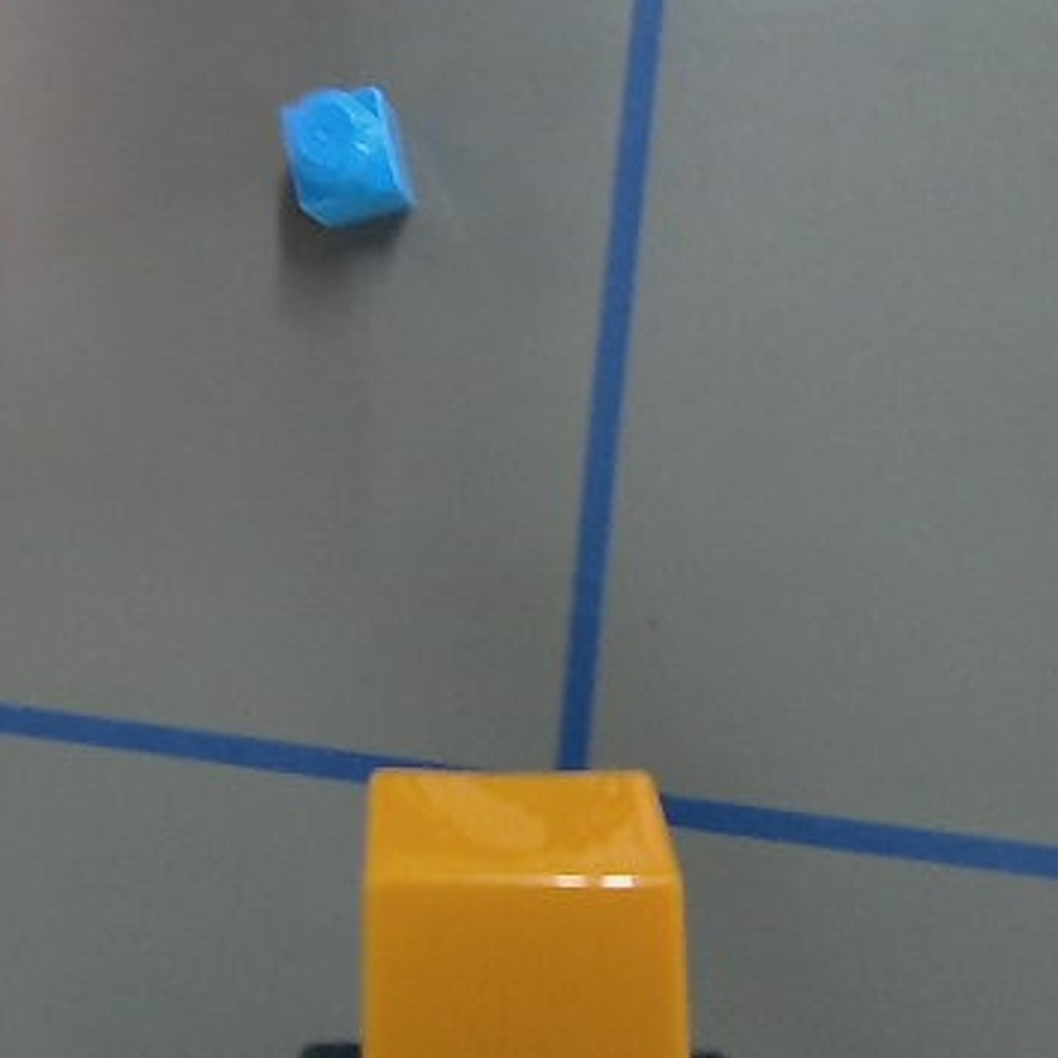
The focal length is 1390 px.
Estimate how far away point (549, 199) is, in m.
0.45
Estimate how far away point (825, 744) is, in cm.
42.8
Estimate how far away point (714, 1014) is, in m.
0.43
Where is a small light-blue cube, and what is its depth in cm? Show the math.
Location: (343, 133)
Opposite edges: (293, 167), (401, 143)
Size in the image = √((401 − 293)² + (167 − 143)²) = 111 px
Physical size ≈ 3.3 cm
Depth = focal length × physical size ÷ size in the image = 1390 × 3.3 ÷ 111 = 41.3 cm
